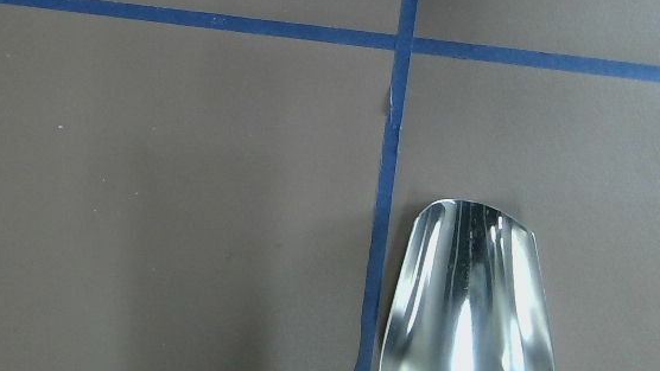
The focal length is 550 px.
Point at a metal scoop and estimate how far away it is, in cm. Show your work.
Location: (469, 311)
Endpoints: (391, 304), (545, 304)
Apparent size = 545 − 391 = 154 px
Actual size ≈ 9.3 cm
Distance = focal length × actual size / apparent size = 550 × 9.3 / 154 = 33.2 cm
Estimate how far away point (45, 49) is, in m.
0.360
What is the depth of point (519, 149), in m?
0.343
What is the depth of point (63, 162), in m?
0.357
